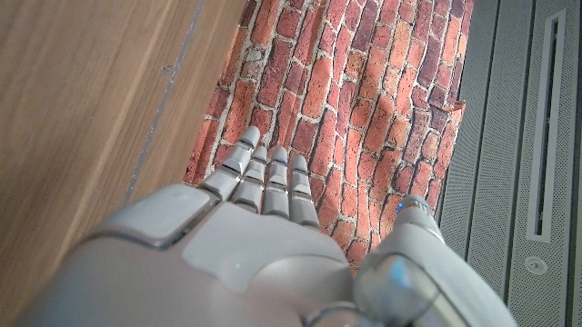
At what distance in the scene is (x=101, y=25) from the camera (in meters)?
0.161

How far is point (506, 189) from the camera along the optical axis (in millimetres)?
1123

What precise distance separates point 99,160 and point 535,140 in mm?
1723

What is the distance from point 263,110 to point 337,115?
246 millimetres

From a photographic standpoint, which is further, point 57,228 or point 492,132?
point 492,132

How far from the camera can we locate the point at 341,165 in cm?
65.3

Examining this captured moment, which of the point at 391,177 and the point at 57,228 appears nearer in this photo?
the point at 57,228

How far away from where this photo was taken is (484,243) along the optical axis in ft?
3.754

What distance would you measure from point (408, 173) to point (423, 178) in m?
0.061

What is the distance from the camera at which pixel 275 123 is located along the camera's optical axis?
59.7 cm

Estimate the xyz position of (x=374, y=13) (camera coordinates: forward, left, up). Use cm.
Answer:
(72.4, -28.6, 52.3)

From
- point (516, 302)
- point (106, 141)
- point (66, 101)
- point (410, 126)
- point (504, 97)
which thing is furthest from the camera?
point (504, 97)

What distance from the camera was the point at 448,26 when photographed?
790 mm

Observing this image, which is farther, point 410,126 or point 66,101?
point 410,126

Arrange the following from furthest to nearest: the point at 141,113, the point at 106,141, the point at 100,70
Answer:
the point at 141,113, the point at 106,141, the point at 100,70

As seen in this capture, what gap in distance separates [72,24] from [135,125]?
126mm

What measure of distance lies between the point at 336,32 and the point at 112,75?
0.652m

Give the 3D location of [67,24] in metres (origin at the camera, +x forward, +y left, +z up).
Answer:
(0.136, 0.153, 0.091)

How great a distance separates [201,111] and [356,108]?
1.614 ft

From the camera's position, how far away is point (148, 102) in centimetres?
26.2

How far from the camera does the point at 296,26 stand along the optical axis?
61.4cm

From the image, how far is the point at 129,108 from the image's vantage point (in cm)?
22.7

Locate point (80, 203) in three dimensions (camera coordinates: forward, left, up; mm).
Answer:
(198, 210, -30)
